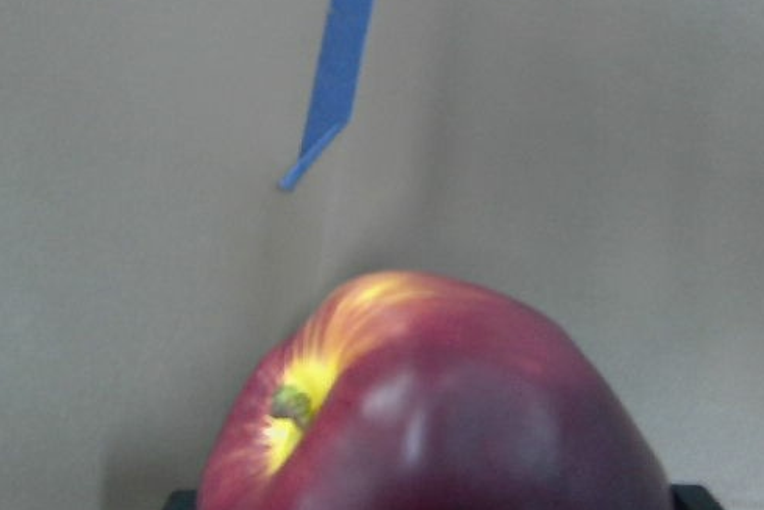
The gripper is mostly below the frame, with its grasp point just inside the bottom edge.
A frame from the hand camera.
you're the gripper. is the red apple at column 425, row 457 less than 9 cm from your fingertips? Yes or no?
yes
